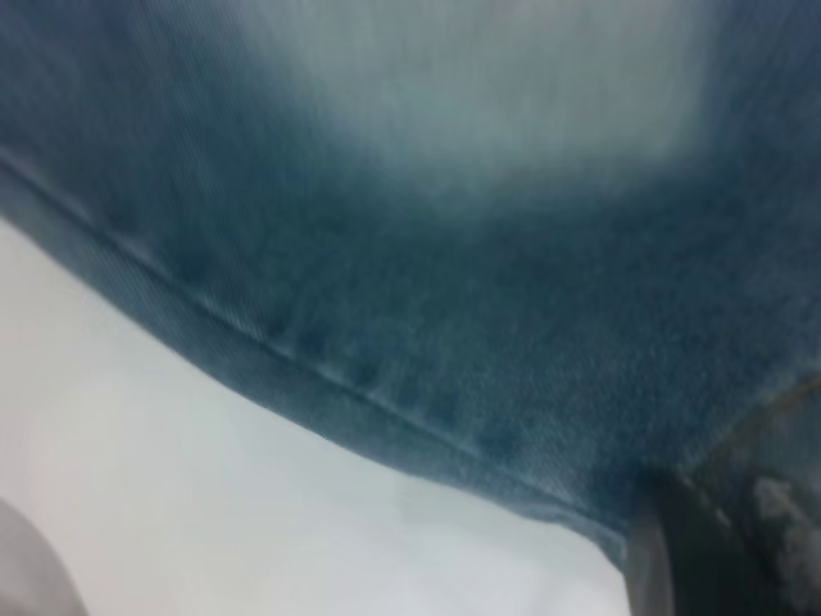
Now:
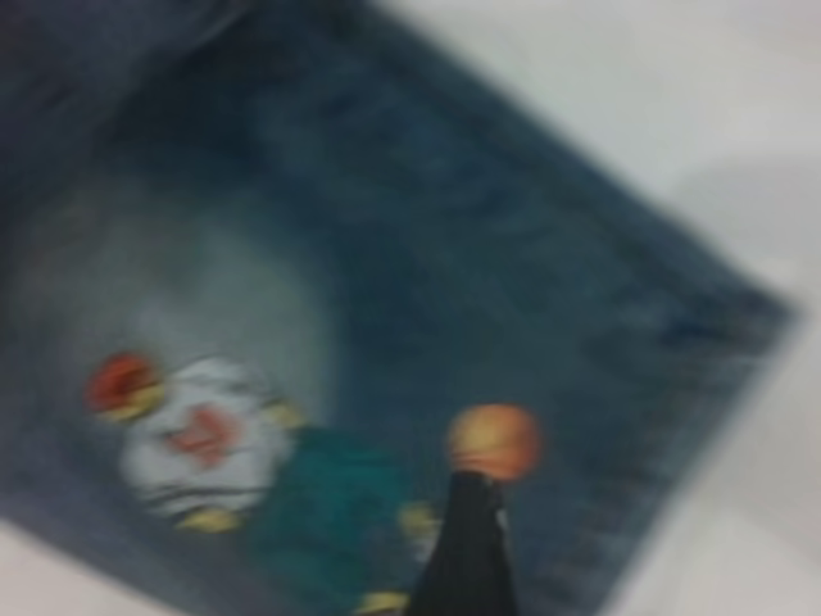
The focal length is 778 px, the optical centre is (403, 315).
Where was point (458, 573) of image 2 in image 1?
on the gripper
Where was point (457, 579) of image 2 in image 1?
on the gripper
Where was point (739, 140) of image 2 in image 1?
out of view
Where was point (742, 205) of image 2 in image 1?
out of view
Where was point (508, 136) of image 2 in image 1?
out of view
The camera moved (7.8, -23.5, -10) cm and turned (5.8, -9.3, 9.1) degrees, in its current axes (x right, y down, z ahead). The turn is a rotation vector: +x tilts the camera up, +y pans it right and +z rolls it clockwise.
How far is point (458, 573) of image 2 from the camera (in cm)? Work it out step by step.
In image 1: it moves with the camera, so can't triangulate
Depth by eye ≈ 9.4 cm
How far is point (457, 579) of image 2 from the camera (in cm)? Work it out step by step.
In image 1: it moves with the camera, so can't triangulate
Depth by eye ≈ 9.3 cm
